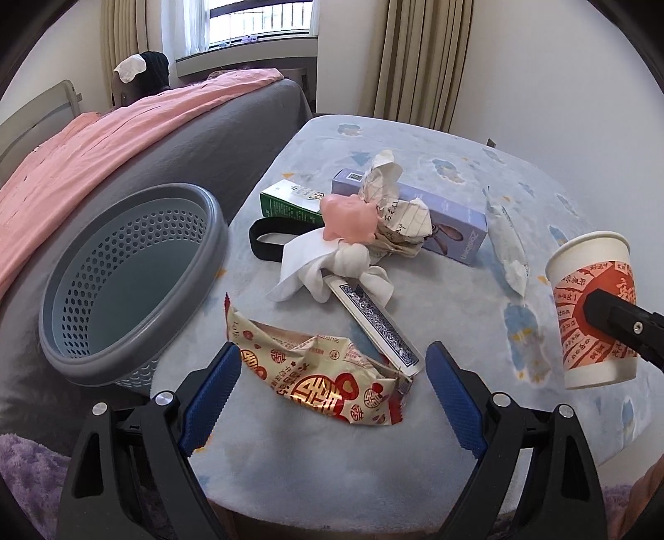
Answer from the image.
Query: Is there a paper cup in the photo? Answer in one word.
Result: Yes
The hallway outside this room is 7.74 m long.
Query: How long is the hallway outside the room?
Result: The hallway outside the room is 7.74 m long.
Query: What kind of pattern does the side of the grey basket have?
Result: The side of the basket is dotted with rows of small holes.
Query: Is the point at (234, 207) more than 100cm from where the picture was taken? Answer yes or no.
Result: No
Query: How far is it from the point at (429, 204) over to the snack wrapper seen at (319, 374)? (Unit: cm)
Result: 16.8
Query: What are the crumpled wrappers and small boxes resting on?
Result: They are resting on a table with a pale, blue-patterned covering.
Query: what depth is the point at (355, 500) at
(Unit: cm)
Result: 10.7
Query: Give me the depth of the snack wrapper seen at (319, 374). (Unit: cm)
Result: 14.4
